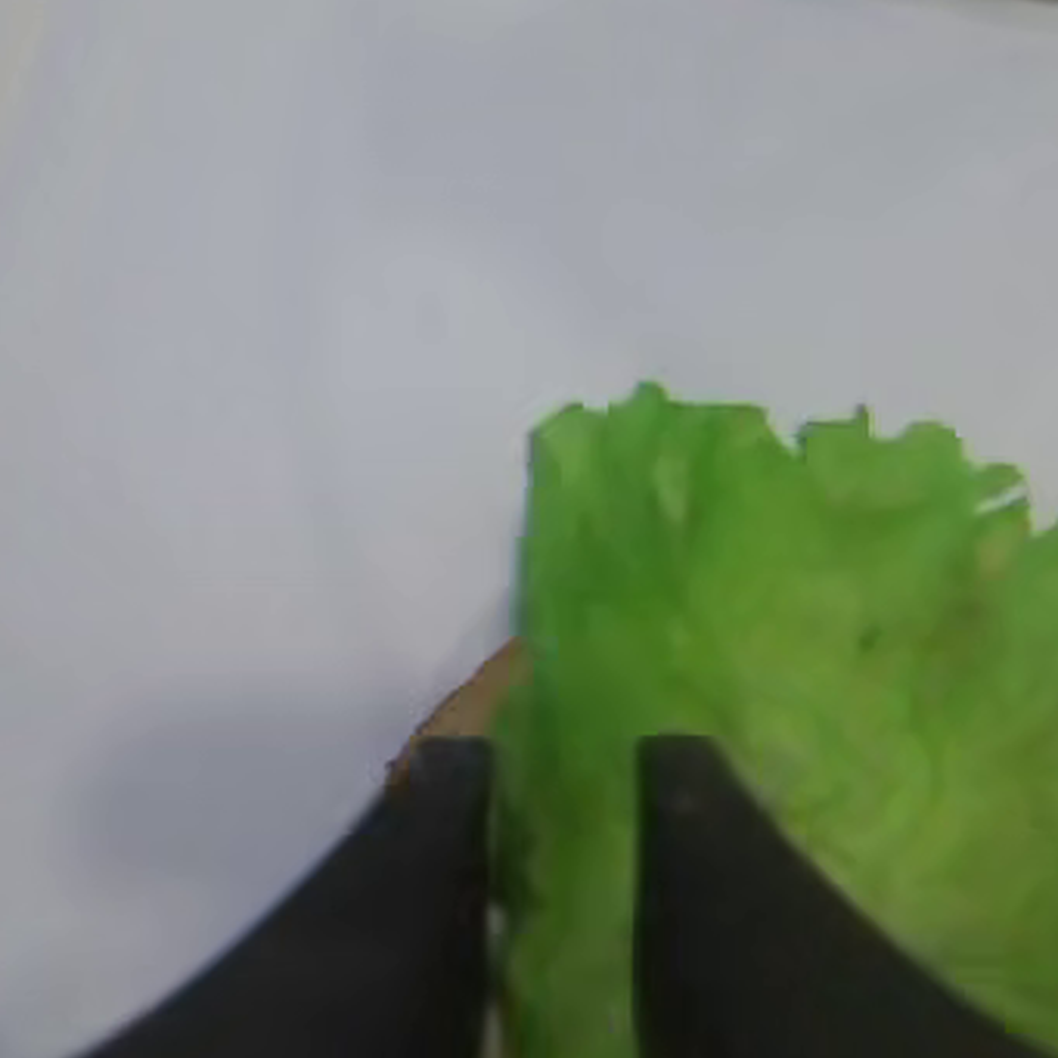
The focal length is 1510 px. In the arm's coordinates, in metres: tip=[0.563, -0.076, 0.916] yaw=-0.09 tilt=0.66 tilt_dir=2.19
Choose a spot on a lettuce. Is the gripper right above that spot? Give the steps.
Lettuce: pixel (932, 743)
Spot straight below the gripper: (835, 798)
Offset right in the image: about 0.017 m
Offset up in the image: about 0.009 m
Image right, in the arm's axes = (cos(yaw), sin(yaw)) = (cos(-0.09), sin(-0.09)) = (0.996, -0.090)
Image up, in the arm's axes = (-sin(yaw), cos(yaw)) = (0.090, 0.996)
Move = offset right * image right + offset up * image up = 0.017 * (0.996, -0.090) + 0.009 * (0.090, 0.996) = (0.018, 0.007) m
Goal = tip + move = (0.563, -0.076) + (0.018, 0.007) = (0.581, -0.069) m
Distance to move = sqrt(0.018^2 + 0.007^2) = 0.019 m
Lined up (within 0.02 m)? 0.019 < 0.02, so yes
